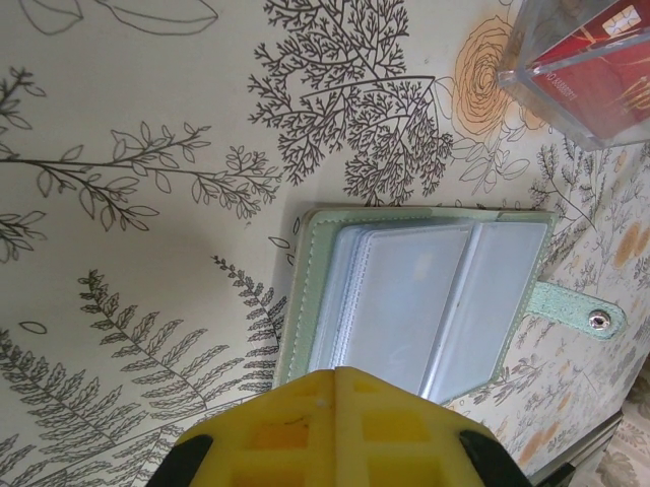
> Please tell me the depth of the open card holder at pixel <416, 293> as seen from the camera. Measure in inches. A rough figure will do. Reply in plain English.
The camera sees the open card holder at pixel <416, 293> at a depth of 6 inches.
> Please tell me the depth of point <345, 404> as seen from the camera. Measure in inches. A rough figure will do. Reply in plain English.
The camera sees point <345, 404> at a depth of 3 inches.
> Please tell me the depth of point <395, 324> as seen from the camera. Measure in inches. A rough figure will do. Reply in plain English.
The camera sees point <395, 324> at a depth of 6 inches.
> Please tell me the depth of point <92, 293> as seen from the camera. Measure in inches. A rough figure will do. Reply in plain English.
The camera sees point <92, 293> at a depth of 3 inches.
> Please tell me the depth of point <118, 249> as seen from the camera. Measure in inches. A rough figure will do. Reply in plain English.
The camera sees point <118, 249> at a depth of 3 inches.
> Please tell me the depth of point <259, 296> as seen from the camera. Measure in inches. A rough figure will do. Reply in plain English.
The camera sees point <259, 296> at a depth of 5 inches.
